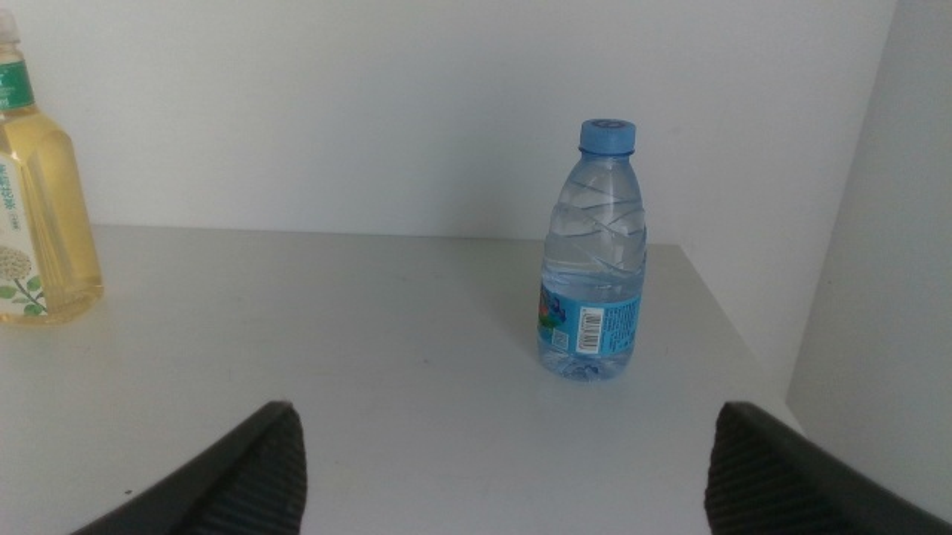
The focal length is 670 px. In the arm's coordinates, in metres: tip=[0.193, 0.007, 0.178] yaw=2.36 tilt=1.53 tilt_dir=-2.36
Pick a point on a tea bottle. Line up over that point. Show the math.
Tea bottle: pixel (37, 210)
Going straight down, the gripper lands: below the picture
Error right in the picture ≈ -0.295 m
Error up in the picture ≈ 0.330 m
Picture right, in the arm's axes = (cos(yaw), sin(yaw)) = (cos(2.36), sin(2.36)) = (-0.710, 0.704)
Picture up, in the arm's axes = (-sin(yaw), cos(yaw)) = (-0.704, -0.710)
Move = error right · picture right + error up · picture up = -0.295 · (-0.710, 0.704) + 0.330 · (-0.704, -0.710) = (-0.023, -0.442) m
Target = tip + move = (0.193, 0.007) + (-0.023, -0.442) = (0.170, -0.435) m
Distance to move = √((-0.023)² + (-0.442)²) = 0.443 m
Lined up before the move (within 0.02 m)? 0.443 ≥ 0.02, so no
